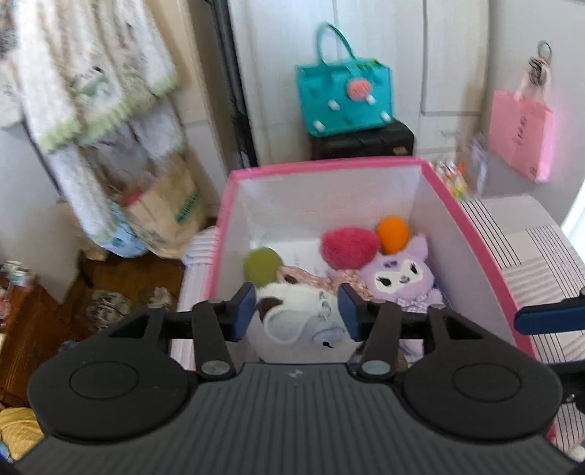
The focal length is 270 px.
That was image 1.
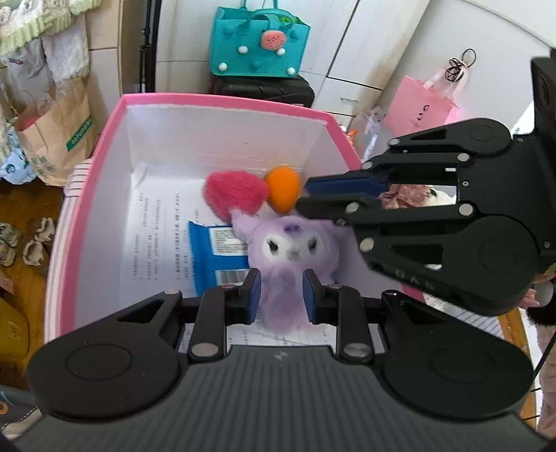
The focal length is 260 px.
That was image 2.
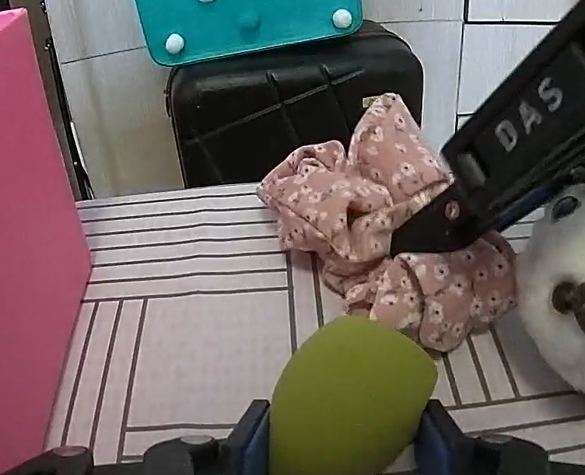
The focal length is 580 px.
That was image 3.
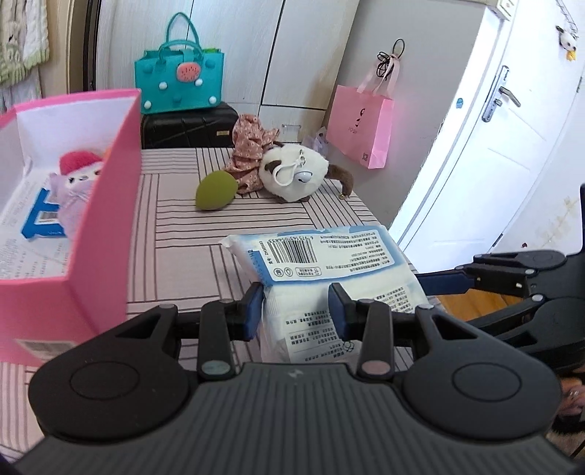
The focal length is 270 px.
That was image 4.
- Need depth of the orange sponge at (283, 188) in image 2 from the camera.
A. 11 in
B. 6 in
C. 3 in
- A
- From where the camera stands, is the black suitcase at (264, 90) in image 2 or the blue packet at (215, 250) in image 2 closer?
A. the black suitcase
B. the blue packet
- B
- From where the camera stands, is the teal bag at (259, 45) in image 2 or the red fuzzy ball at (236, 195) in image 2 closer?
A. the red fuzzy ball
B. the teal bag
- A
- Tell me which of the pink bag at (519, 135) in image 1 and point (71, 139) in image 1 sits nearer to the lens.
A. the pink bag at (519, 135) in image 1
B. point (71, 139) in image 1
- B
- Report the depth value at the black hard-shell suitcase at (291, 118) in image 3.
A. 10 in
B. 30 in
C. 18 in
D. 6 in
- B
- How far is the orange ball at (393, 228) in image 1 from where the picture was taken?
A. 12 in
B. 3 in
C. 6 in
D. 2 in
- A
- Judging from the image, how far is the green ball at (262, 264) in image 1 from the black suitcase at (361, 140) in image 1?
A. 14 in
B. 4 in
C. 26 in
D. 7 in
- C
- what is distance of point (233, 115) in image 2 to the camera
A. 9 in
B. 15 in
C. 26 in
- A
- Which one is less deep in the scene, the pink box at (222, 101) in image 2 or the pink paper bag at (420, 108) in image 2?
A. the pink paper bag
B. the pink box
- B
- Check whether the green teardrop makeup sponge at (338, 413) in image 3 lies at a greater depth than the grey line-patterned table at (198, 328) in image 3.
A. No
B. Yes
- A
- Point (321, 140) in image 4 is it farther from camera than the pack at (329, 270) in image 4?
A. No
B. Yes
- B
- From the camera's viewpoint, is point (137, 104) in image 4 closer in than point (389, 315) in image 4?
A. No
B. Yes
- A
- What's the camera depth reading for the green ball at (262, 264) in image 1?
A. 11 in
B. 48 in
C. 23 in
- A
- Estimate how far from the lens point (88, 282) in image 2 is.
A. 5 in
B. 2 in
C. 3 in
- A
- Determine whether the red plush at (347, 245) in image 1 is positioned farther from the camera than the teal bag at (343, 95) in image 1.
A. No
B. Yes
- A
